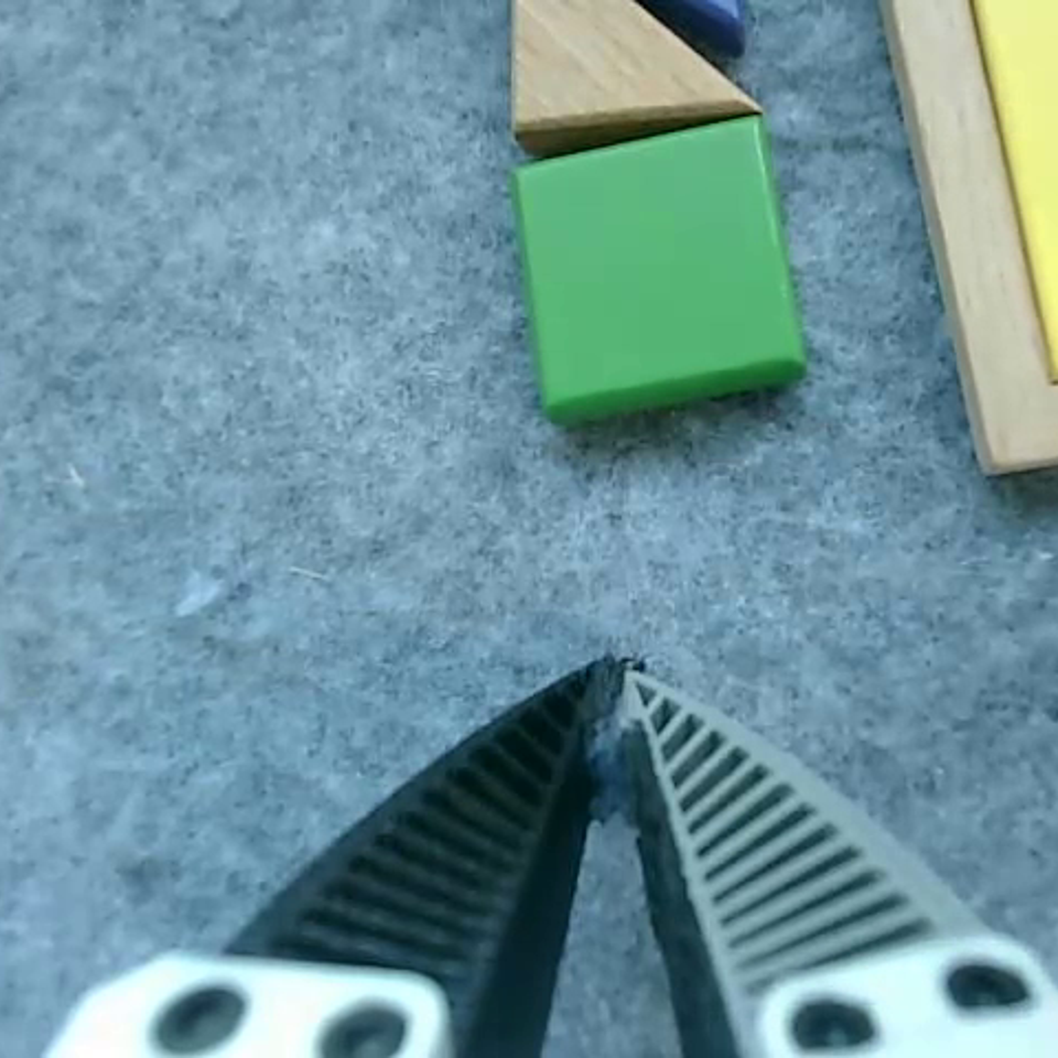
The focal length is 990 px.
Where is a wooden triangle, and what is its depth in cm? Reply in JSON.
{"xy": [611, 73], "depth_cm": 13.2}
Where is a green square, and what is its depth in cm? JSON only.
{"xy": [657, 265], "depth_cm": 12.9}
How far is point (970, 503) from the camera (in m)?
0.130
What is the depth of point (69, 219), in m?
0.151
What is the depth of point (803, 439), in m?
0.134
